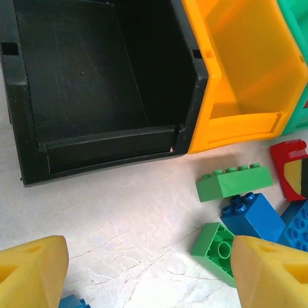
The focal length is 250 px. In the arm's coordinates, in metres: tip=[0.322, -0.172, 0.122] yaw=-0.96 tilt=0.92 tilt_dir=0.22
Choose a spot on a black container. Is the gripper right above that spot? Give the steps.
Black container: pixel (11, 96)
Spot straight below the gripper: (85, 251)
Offset right in the image ~ -0.058 m
Offset up in the image ~ 0.067 m
Image right, in the arm's axes = (cos(yaw), sin(yaw)) = (cos(-0.96), sin(-0.96)) = (0.574, -0.819)
Image up, in the arm's axes = (-sin(yaw), cos(yaw)) = (0.819, 0.574)
Move = offset right * image right + offset up * image up = -0.058 * (0.574, -0.819) + 0.067 * (0.819, 0.574) = (0.022, 0.086) m
Target = tip + move = (0.322, -0.172) + (0.022, 0.086) = (0.344, -0.086) m
Distance to move = sqrt(0.022**2 + 0.086**2) = 0.089 m
Lined up (within 0.02 m)? 0.089 >= 0.02, so no
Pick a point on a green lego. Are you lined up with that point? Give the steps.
Green lego: pixel (234, 183)
Spot straight below the gripper: (85, 251)
Offset right in the image ~ 0.114 m
Offset up in the image ~ 0.055 m
Image right, in the arm's axes = (cos(yaw), sin(yaw)) = (cos(-0.96), sin(-0.96)) = (0.574, -0.819)
Image up, in the arm's axes = (-sin(yaw), cos(yaw)) = (0.819, 0.574)
Move = offset right * image right + offset up * image up = 0.114 * (0.574, -0.819) + 0.055 * (0.819, 0.574) = (0.110, -0.062) m
Target = tip + move = (0.322, -0.172) + (0.110, -0.062) = (0.432, -0.234) m
Distance to move = sqrt(0.110**2 + (-0.062)**2) = 0.126 m
Lined up (within 0.02 m)? 0.126 >= 0.02, so no
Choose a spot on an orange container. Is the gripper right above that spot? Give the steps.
Orange container: pixel (247, 122)
Spot straight below the gripper: (85, 251)
Offset right in the image ~ 0.123 m
Offset up in the image ~ 0.106 m
Image right, in the arm's axes = (cos(yaw), sin(yaw)) = (cos(-0.96), sin(-0.96)) = (0.574, -0.819)
Image up, in the arm's axes = (-sin(yaw), cos(yaw)) = (0.819, 0.574)
Move = offset right * image right + offset up * image up = 0.123 * (0.574, -0.819) + 0.106 * (0.819, 0.574) = (0.157, -0.040) m
Target = tip + move = (0.322, -0.172) + (0.157, -0.040) = (0.479, -0.212) m
Distance to move = sqrt(0.157**2 + (-0.040)**2) = 0.162 m
Lined up (within 0.02 m)? 0.162 >= 0.02, so no
